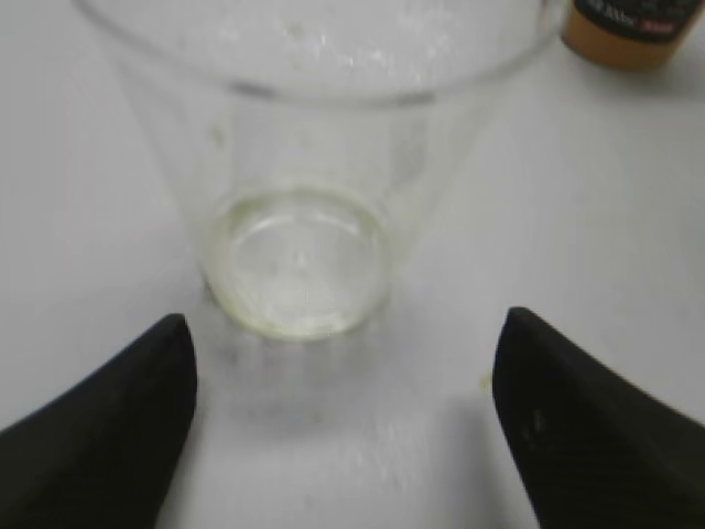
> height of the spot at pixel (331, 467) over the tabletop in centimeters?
Roughly 0.0 centimeters
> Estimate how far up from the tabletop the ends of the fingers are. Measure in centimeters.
Roughly 2.0 centimeters
